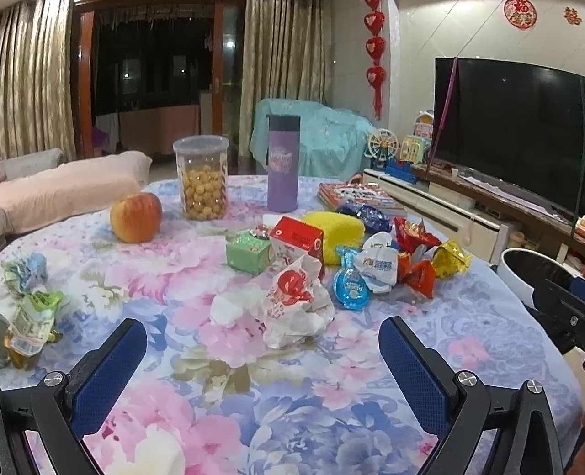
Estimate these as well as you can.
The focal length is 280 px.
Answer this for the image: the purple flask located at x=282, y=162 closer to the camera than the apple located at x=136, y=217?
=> nope
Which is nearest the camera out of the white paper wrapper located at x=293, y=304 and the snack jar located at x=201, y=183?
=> white paper wrapper
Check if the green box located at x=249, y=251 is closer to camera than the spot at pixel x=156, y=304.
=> nope
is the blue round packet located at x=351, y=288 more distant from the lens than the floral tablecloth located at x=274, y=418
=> yep
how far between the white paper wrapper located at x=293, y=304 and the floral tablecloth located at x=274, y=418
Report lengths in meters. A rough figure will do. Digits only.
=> 0.10
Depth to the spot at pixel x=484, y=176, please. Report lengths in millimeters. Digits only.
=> 1349
